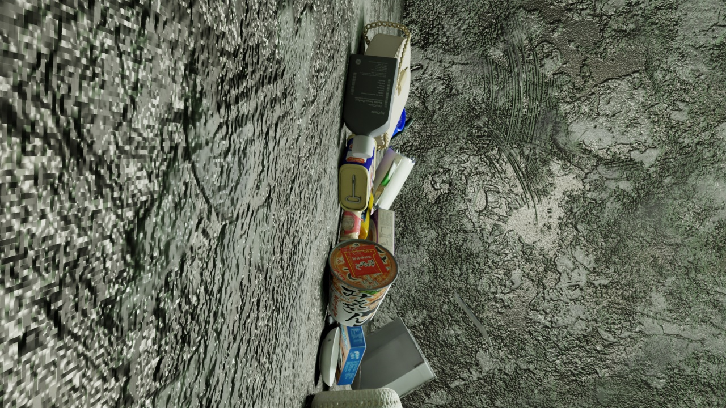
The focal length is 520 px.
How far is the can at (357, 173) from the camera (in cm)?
96.4
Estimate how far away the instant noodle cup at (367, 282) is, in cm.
93.5
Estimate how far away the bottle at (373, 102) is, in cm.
90.0
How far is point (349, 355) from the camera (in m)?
0.991
